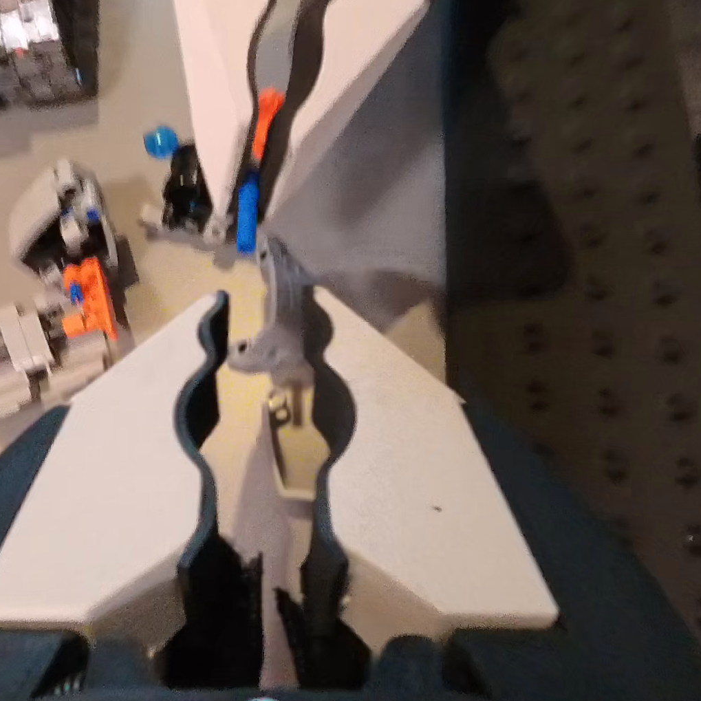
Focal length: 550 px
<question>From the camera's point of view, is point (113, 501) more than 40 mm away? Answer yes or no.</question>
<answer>Yes.</answer>
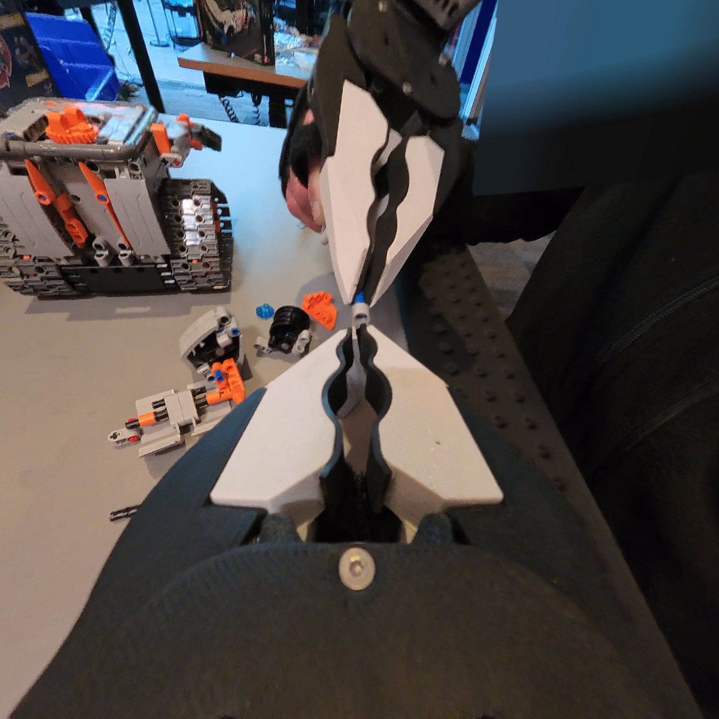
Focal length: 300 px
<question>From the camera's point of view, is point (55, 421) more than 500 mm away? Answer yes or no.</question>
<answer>No.</answer>
